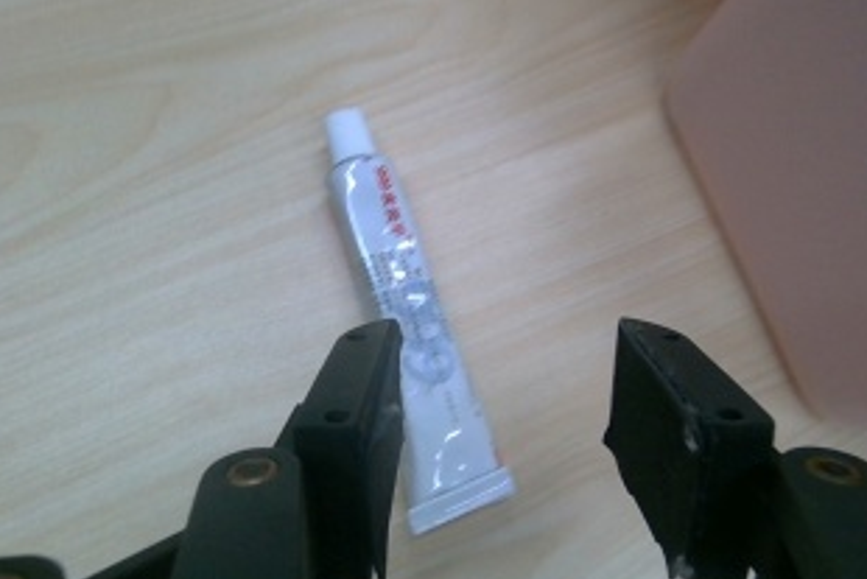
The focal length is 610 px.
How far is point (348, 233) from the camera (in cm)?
18.5
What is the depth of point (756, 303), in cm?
21.9
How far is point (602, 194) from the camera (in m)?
0.215
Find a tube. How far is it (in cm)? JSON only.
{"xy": [409, 300], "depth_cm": 18.1}
